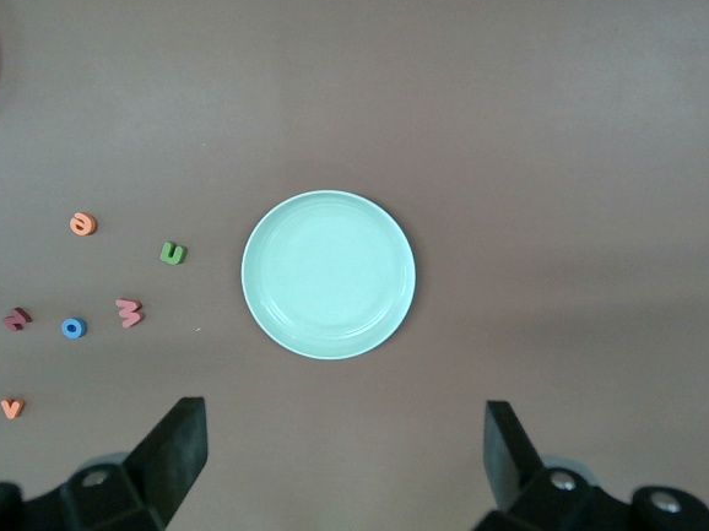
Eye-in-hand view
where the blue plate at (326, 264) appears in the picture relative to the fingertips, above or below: above
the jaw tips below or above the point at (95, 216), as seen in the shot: below
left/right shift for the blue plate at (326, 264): left: 49 mm
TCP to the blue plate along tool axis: 398 mm
